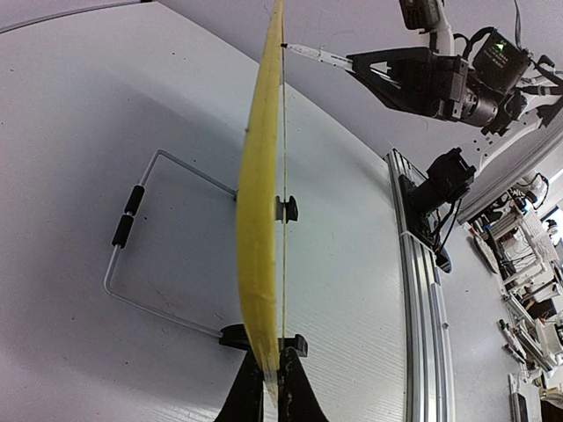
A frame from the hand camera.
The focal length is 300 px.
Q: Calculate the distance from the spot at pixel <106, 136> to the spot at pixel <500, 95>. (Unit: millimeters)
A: About 433 mm.
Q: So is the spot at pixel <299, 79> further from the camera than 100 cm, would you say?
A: No.
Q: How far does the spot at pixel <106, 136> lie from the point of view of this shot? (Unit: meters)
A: About 0.273 m.
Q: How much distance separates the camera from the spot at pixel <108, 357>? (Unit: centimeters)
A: About 16.4 cm.
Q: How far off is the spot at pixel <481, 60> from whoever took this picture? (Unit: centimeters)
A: About 24.7 cm.
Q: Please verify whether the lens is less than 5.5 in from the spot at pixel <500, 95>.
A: No.
